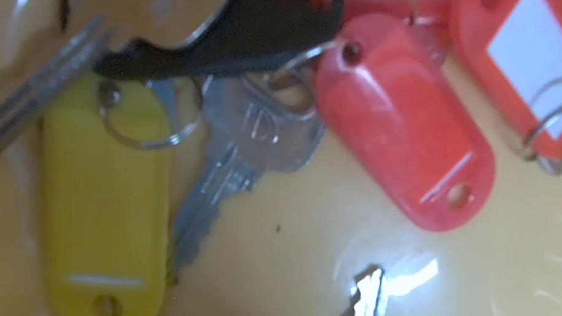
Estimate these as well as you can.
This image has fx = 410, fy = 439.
To narrow the gap between the red-tagged key @ <389, 104> and the black-tagged key @ <274, 20> by nudging only the black-tagged key @ <274, 20>, which side of the black-tagged key @ <274, 20> do you touch, right or left, in the camera's view?

left

If a person looks straight into the lens, is the black-tagged key @ <274, 20> on their left side relative to the yellow-tagged key @ <107, 200>?

yes

If this photo were flipped top-to-bottom, would the red-tagged key @ <389, 104> appear to the left or right of the yellow-tagged key @ <107, 200>?

right

